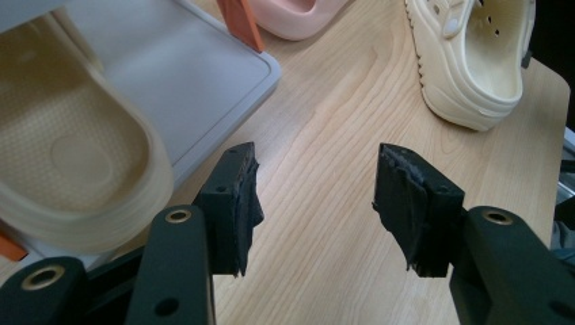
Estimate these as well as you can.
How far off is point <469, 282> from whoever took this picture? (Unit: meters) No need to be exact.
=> 0.07 meters
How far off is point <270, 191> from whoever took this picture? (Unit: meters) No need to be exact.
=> 0.23 meters
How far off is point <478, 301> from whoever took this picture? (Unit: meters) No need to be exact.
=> 0.07 meters
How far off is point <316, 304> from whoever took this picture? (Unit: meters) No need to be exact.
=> 0.20 meters
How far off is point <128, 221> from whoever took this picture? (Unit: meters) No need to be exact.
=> 0.15 meters
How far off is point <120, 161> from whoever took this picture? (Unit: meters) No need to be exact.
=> 0.17 meters
